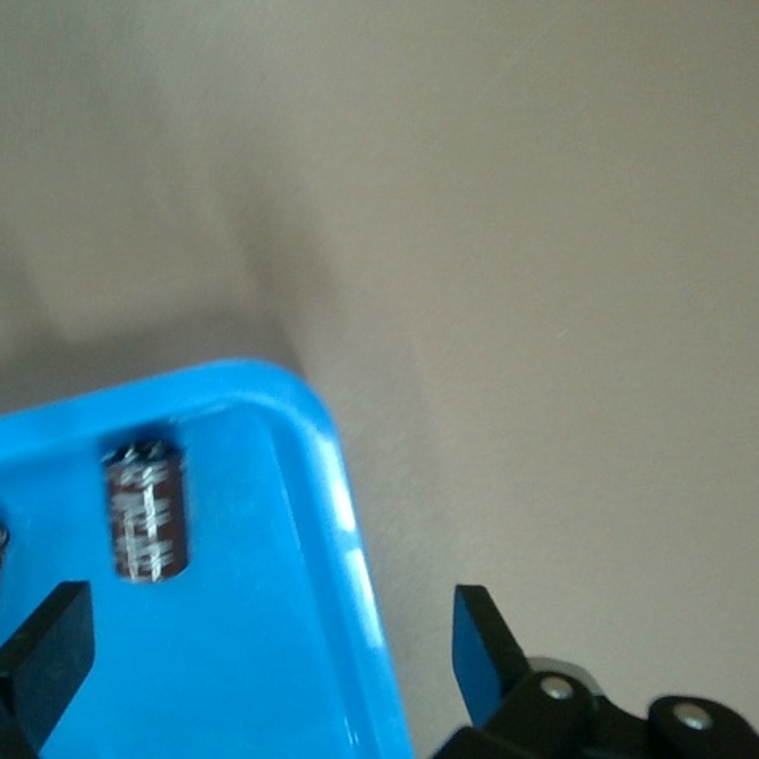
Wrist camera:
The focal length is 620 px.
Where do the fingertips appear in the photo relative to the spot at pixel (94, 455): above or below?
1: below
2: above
1
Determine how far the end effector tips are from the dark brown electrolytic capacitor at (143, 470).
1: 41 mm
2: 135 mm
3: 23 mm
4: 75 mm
4
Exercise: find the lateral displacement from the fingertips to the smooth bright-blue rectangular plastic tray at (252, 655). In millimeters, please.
Left 16 mm
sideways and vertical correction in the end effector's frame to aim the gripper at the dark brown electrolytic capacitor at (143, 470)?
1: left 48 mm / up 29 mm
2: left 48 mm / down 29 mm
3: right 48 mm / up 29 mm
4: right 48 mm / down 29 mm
1
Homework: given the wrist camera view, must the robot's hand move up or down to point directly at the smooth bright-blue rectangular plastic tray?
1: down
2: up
1
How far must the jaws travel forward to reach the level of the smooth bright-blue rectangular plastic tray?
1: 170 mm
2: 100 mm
2
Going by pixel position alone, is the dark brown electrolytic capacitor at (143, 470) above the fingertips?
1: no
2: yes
2
